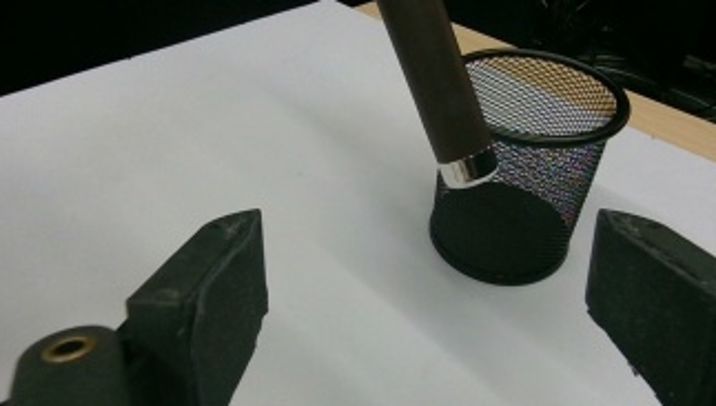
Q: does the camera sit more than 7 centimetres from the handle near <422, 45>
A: Yes
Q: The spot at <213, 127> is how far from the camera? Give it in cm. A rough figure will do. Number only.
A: 38
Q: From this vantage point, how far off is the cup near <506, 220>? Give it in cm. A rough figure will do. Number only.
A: 23
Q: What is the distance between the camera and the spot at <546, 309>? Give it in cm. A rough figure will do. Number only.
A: 25
